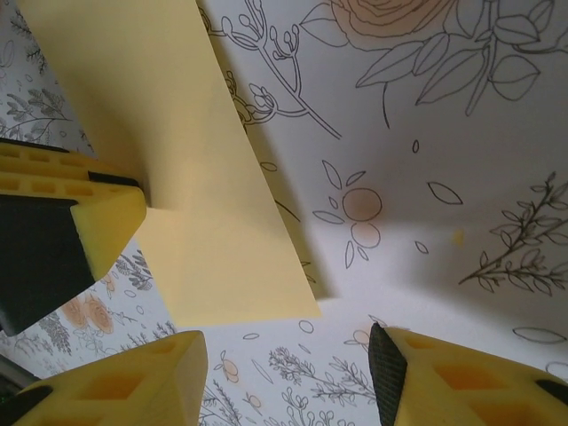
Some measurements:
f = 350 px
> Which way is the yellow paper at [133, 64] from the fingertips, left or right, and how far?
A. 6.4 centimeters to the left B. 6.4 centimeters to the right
A
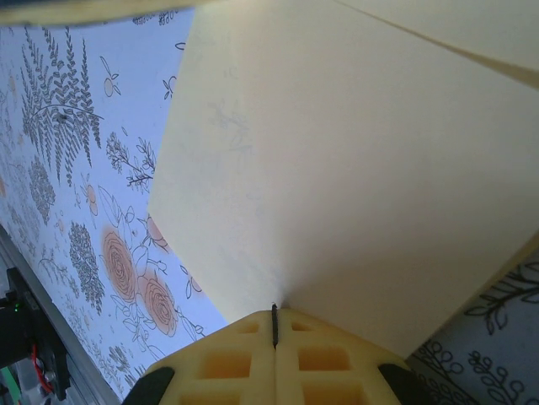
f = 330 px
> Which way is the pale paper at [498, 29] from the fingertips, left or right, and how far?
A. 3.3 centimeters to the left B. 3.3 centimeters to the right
B
